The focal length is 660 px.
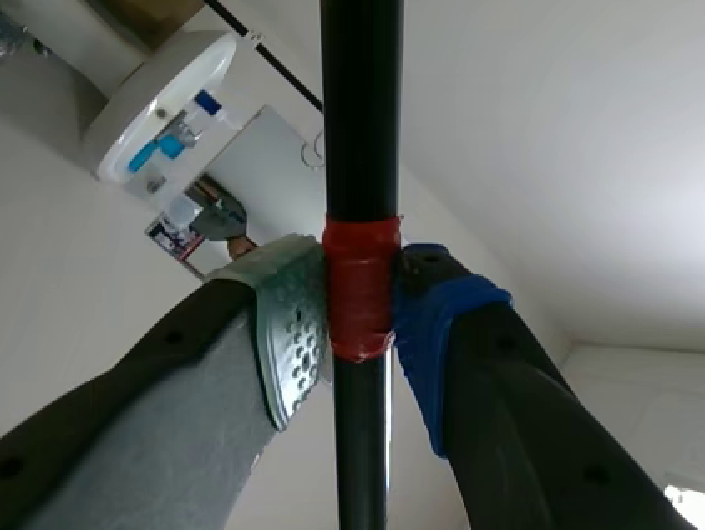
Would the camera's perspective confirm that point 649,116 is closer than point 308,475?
Yes

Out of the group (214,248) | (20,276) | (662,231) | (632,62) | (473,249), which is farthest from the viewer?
(473,249)

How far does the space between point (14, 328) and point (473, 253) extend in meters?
1.631

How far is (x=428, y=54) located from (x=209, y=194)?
3.046 ft

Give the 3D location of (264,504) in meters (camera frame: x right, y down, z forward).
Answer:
(-0.308, 0.851, 2.395)

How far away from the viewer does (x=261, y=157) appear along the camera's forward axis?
95.83 inches

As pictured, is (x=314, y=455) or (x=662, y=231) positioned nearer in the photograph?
(x=662, y=231)

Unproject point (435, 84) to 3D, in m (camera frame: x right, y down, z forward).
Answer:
(0.253, -0.552, 1.972)

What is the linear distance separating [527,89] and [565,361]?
4.886 feet

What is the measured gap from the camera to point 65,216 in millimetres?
2163

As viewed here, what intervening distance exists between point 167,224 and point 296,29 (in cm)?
79.9

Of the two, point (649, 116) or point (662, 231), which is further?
point (662, 231)

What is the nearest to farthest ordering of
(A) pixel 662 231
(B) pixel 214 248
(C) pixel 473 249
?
(A) pixel 662 231 → (B) pixel 214 248 → (C) pixel 473 249

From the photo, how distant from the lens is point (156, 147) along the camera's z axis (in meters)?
2.217

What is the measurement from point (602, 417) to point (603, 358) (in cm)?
29.7

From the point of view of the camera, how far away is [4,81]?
6.885ft

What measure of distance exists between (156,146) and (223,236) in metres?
0.377

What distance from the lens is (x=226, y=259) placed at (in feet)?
7.763

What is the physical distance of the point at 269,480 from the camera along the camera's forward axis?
240.3 cm

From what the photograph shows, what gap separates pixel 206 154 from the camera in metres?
2.337

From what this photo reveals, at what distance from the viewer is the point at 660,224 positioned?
178.0 cm

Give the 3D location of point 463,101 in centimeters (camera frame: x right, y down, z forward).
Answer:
(33.5, -49.3, 193.6)

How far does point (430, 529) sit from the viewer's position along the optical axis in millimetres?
2605
